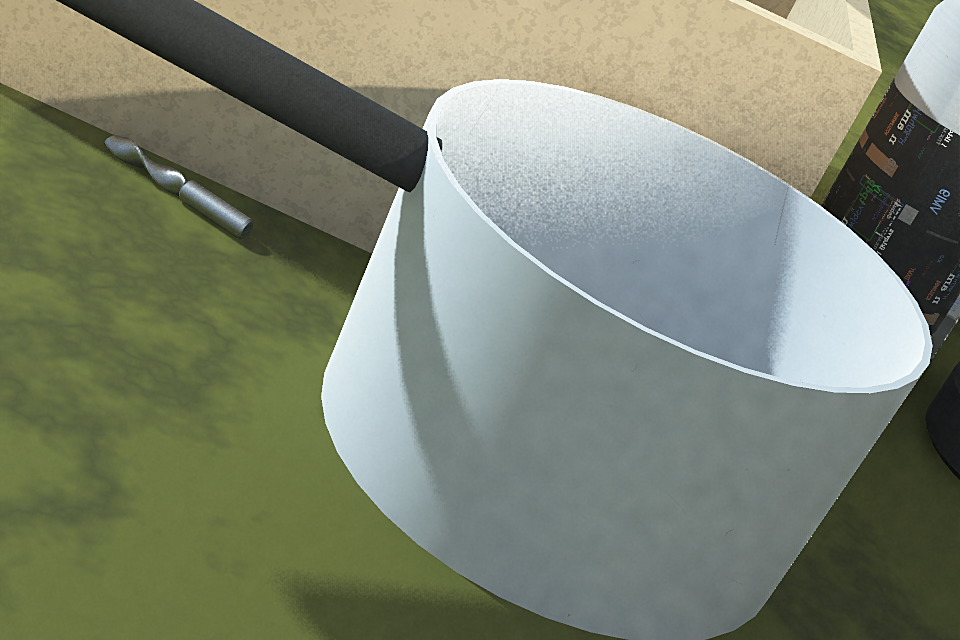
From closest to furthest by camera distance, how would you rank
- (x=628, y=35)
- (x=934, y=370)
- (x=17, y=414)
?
(x=17, y=414)
(x=628, y=35)
(x=934, y=370)

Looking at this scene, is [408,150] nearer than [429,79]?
Yes

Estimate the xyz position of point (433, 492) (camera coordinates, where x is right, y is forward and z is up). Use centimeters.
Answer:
(-1.6, 56.7, -5.9)

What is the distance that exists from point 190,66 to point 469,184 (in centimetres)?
15.9

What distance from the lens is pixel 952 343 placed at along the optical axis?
3.074 feet

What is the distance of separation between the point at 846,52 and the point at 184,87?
28.1 centimetres

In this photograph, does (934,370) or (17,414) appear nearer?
(17,414)

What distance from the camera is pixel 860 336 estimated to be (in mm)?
654

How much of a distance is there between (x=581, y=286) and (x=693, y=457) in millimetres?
199

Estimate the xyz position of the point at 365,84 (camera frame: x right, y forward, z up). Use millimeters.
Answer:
(-49, 710, 100)

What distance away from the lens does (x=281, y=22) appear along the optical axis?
704 millimetres

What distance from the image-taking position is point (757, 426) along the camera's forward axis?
53.3cm

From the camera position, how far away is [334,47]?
705 millimetres

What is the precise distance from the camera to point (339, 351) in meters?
0.620

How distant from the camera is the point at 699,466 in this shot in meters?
0.538

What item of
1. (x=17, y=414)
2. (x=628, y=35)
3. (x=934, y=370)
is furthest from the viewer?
(x=934, y=370)

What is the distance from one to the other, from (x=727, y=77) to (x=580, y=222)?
0.086 m

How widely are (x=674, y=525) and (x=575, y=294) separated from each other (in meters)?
0.089

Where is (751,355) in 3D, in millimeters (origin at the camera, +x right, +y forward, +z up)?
(114, 702, -15)

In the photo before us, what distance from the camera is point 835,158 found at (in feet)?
3.729

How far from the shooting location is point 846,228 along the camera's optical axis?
669 millimetres

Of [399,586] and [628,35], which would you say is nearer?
[399,586]

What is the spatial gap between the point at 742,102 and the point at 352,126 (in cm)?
19.8
